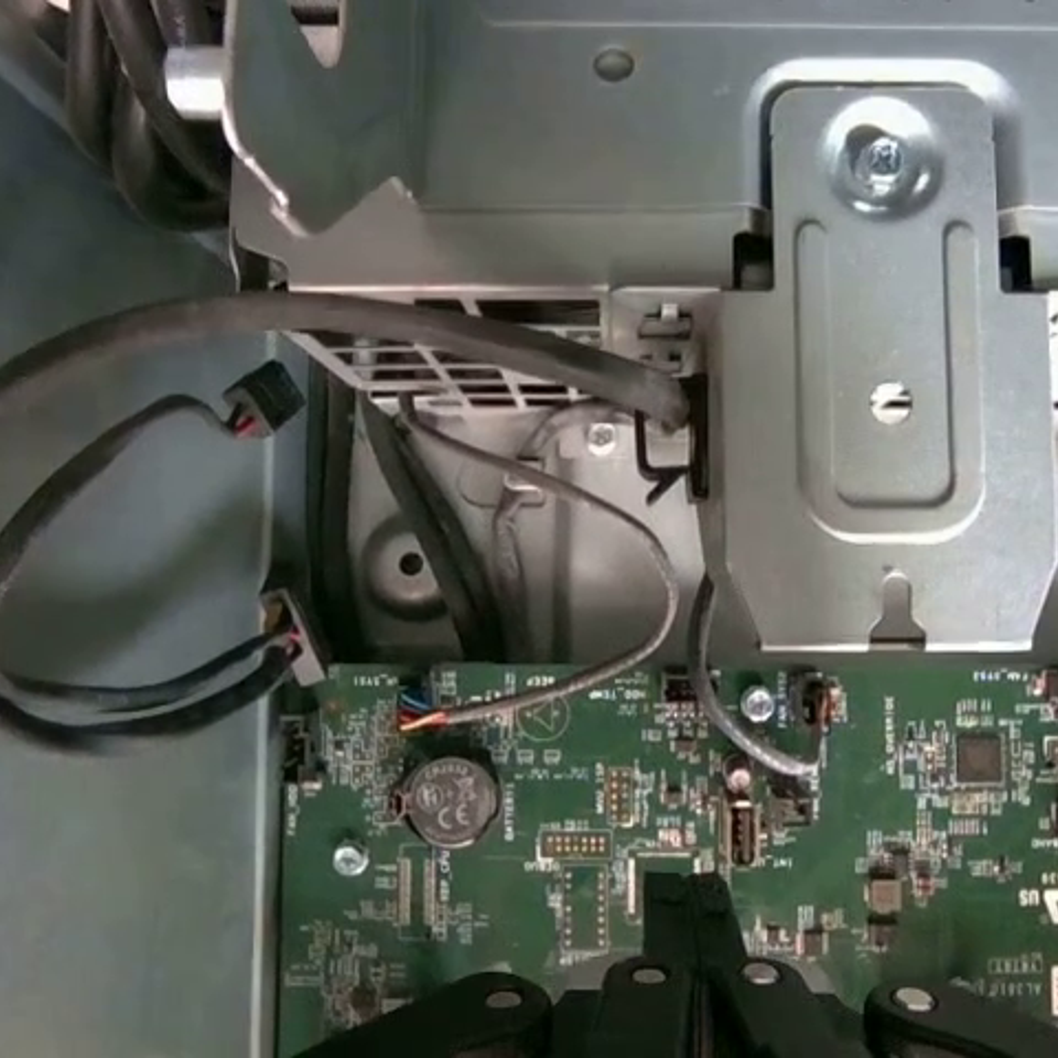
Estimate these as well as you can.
### I need the length of the metal bracket at [878, 397].
Options: 0.05 meters | 0.08 meters
0.08 meters

### Report the depth value at the metal bracket at [878, 397].
Options: 0.13 meters | 0.06 meters
0.13 meters

### Planning a pinch grasp on the metal bracket at [878, 397]: how wide is it?
Options: 0.05 meters | 0.03 meters | 0.08 meters | 0.02 meters
0.05 meters

### So how far is the motherboard at [986, 838] from the metal bracket at [878, 397]?
Options: 0.06 meters | 0.13 meters | 0.09 meters
0.13 meters

